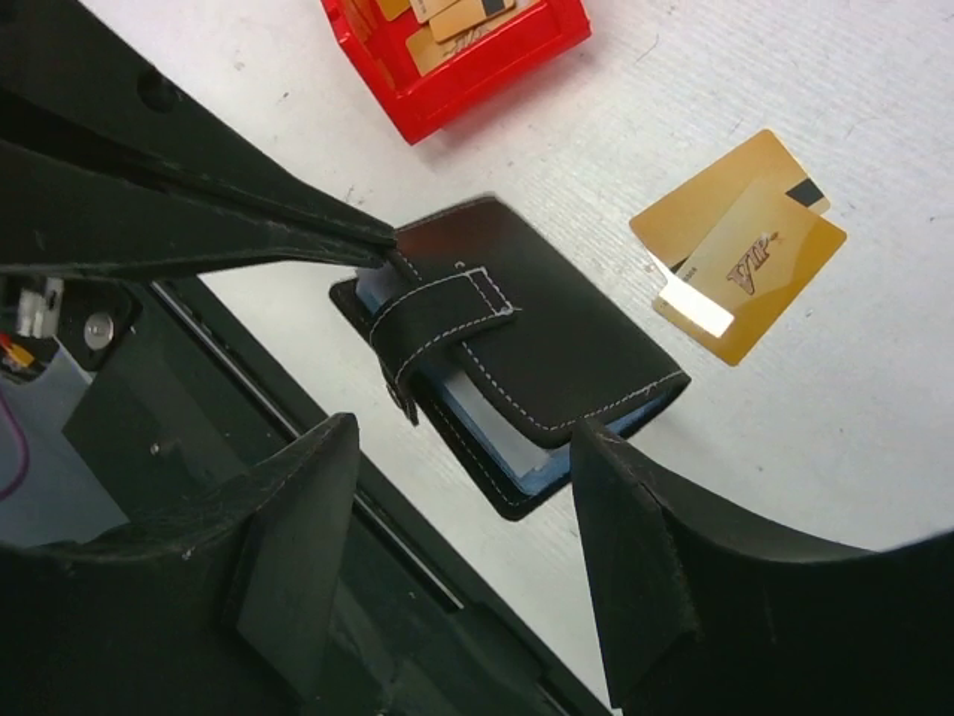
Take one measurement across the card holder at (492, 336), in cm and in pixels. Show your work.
Actual size ≈ 7.1 cm
Edges: (428, 416), (578, 271)
Size in the image = sqrt((578 - 428)^2 + (416 - 271)^2) = 209 px
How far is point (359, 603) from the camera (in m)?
0.36
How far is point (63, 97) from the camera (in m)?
0.10
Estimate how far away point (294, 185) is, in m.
0.14
